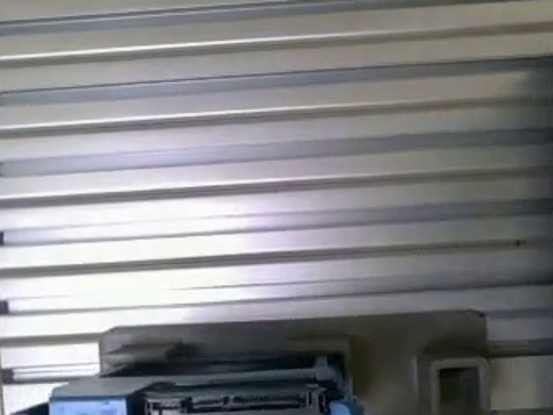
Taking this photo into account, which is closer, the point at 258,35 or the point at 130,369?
the point at 130,369

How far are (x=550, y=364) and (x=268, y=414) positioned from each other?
0.704 ft

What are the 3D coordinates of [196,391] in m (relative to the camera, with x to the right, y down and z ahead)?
(-0.028, 0.063, 0.217)

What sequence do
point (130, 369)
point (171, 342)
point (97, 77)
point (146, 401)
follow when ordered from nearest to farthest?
point (146, 401) → point (130, 369) → point (171, 342) → point (97, 77)

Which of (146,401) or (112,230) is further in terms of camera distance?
(112,230)

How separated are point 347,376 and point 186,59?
0.649 feet

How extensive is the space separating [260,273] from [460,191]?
12.1cm

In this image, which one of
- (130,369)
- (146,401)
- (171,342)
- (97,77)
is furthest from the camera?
(97,77)

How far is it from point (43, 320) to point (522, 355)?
27.4cm

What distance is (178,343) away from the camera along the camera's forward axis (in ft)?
1.16

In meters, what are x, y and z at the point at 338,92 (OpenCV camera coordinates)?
(0.035, -0.063, 0.370)

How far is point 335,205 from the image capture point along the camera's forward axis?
1.198ft

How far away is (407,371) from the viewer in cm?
35.5

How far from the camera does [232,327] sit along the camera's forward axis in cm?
36.2

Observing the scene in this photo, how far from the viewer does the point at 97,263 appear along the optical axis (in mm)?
370

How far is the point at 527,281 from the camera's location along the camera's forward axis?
1.171 feet

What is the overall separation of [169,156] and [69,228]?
71 mm

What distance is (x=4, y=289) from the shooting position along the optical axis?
37.3 centimetres

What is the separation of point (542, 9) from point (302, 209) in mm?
172

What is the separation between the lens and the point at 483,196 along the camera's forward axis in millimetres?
361

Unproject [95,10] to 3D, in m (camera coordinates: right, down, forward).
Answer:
(-0.103, -0.111, 0.384)

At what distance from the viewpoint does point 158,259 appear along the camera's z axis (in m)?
0.37
